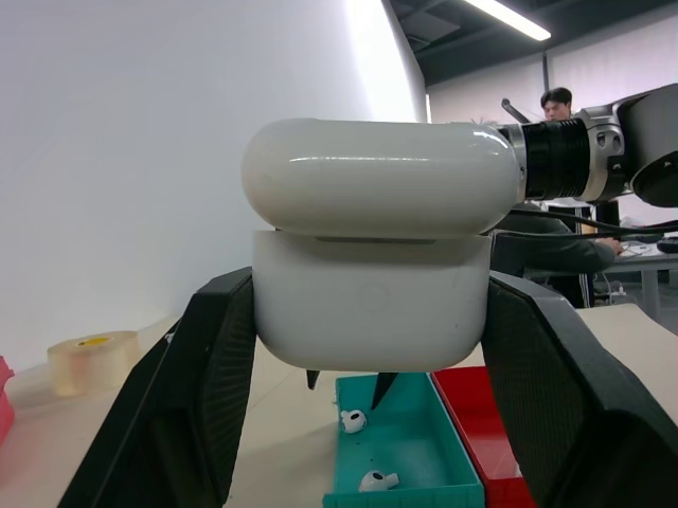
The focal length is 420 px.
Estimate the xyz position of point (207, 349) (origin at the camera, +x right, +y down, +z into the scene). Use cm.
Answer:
(-2.0, 1.5, 6.6)

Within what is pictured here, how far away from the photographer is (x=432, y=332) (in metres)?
0.086

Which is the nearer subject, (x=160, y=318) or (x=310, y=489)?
(x=310, y=489)

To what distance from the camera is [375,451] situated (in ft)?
1.002

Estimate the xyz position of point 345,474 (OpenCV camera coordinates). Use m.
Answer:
(0.007, 0.149, 0.281)

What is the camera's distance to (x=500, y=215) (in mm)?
75

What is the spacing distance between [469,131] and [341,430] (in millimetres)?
321

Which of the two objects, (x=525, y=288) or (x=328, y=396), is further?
(x=328, y=396)

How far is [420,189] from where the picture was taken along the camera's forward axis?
0.071 meters

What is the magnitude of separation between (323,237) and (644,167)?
279 mm

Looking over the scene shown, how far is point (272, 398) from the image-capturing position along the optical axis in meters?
0.440

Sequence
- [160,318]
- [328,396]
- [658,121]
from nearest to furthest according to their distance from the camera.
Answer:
[658,121]
[328,396]
[160,318]

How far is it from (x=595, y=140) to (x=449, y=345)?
0.272 metres

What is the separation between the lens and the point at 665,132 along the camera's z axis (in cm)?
25.8

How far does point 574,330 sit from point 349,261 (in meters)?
0.042

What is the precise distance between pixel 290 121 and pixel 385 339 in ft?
0.156

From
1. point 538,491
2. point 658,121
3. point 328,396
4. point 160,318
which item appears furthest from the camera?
point 160,318

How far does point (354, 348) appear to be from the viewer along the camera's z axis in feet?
0.287

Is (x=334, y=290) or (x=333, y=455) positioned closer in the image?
(x=334, y=290)

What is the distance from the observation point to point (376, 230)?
0.076m

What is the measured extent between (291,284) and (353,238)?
1.6 centimetres

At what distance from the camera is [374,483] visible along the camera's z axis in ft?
0.798

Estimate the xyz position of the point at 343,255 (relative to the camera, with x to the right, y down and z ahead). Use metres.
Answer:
(0.002, 0.000, 0.085)
